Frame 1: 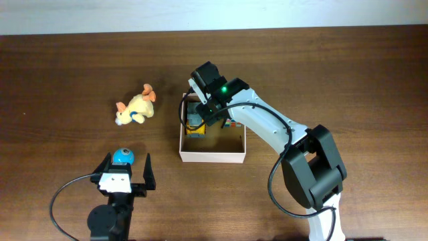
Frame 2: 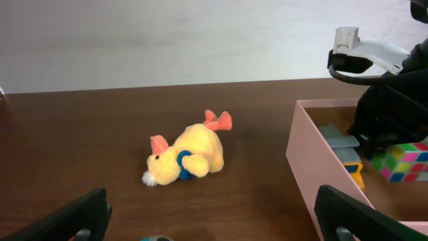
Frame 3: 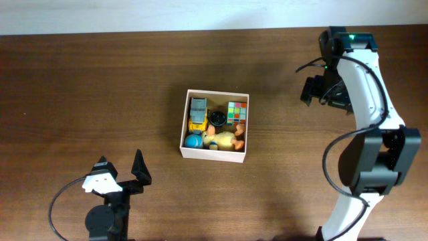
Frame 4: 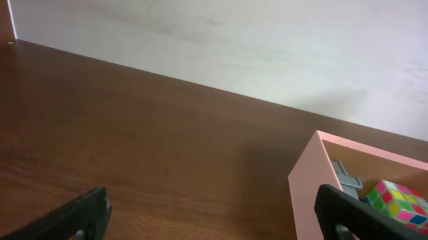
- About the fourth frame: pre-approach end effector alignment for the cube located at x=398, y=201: 242 millimeters to the right; 149 millimeters down
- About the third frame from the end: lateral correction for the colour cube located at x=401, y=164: 252 millimeters to the right
